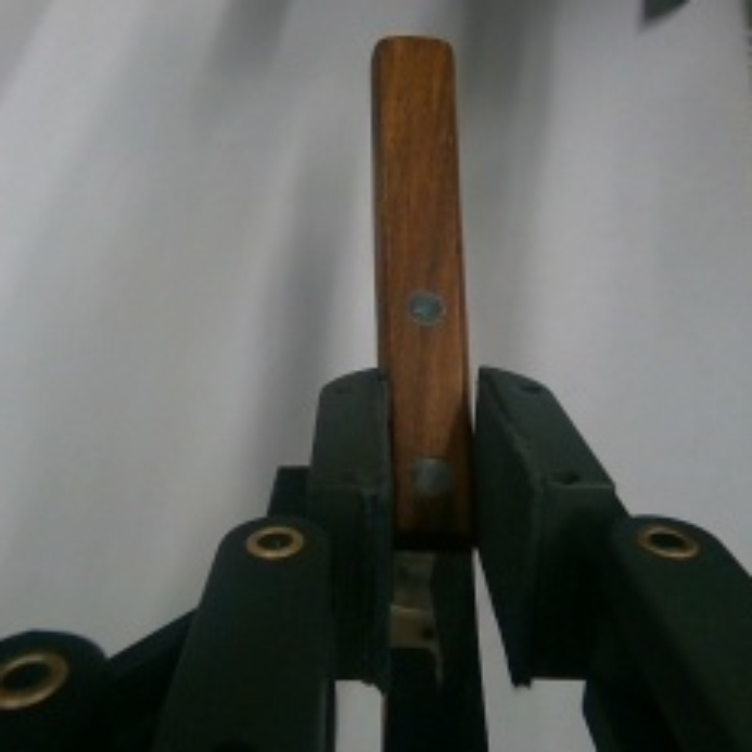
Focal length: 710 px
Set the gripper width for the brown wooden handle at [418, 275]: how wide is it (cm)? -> Approximately 1.2 cm.
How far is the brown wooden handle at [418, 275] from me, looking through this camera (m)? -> Its depth is about 0.098 m.
